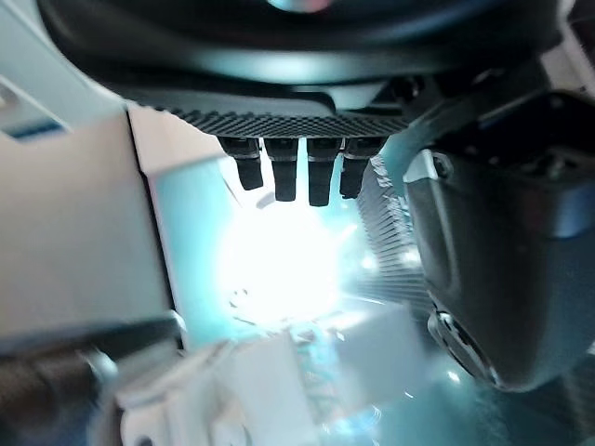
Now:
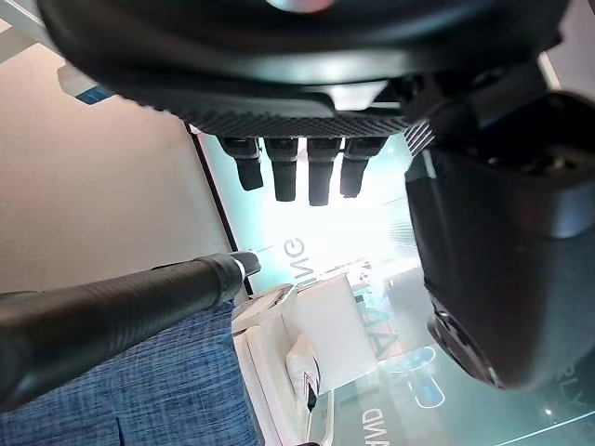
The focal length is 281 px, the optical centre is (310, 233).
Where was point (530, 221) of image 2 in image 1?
on the gripper
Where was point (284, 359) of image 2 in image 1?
[209, 429]
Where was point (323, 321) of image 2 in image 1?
[262, 383]
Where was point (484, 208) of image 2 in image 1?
on the gripper
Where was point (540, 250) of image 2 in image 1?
on the gripper
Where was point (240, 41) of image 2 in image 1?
on the gripper
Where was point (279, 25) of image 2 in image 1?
on the gripper
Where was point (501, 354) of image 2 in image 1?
on the gripper
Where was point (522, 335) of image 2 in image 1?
on the gripper
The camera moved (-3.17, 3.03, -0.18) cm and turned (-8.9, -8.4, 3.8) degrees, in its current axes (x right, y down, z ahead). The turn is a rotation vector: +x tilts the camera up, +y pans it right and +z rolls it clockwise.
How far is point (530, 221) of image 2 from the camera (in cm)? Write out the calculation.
Same point in image 1: it moves with the camera, so can't triangulate
Estimated depth: about 4.4 cm
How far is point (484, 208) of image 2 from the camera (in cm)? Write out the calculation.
Same point in image 1: it moves with the camera, so can't triangulate
Estimated depth: about 4.8 cm
